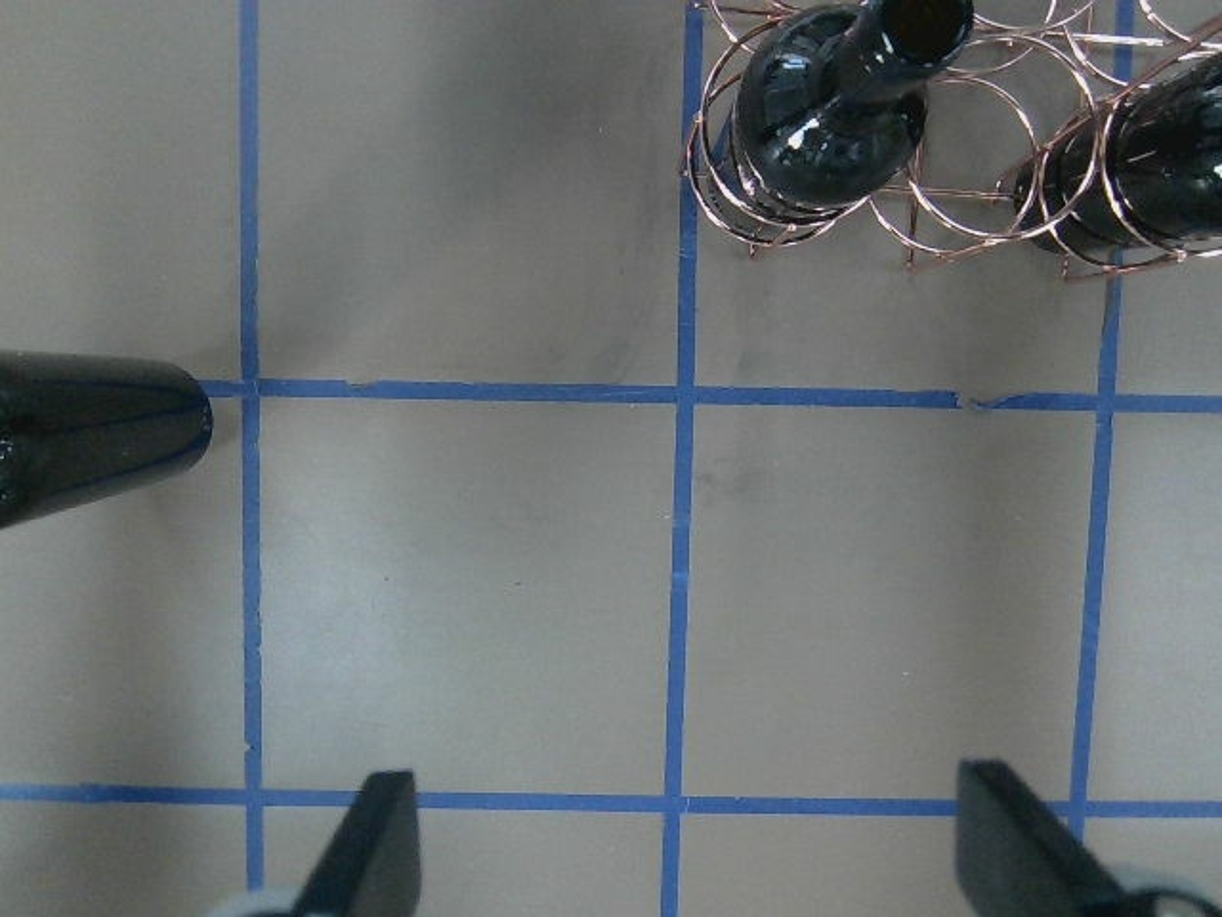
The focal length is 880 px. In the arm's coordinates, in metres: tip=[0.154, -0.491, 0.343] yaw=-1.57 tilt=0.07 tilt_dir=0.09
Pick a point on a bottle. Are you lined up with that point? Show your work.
Bottle: at (96, 428)
Going straight down, the gripper lands at: (642, 544)
Gap right in the image ≈ -0.232 m
Gap up in the image ≈ 0.069 m
Image right, in the arm's axes = (cos(yaw), sin(yaw)) = (cos(-1.57), sin(-1.57)) = (0.001, -1.000)
Image up, in the arm's axes = (-sin(yaw), cos(yaw)) = (1.000, 0.001)
Move = gap right × image right + gap up × image up = -0.232 × (0.001, -1.000) + 0.069 × (1.000, 0.001) = (0.069, 0.232) m
New position = tip + move = (0.154, -0.491) + (0.069, 0.232) = (0.223, -0.259) m
Distance to move = √(0.069² + 0.232²) = 0.242 m
Lined up (within 0.02 m)? 0.242 ≥ 0.02, so no
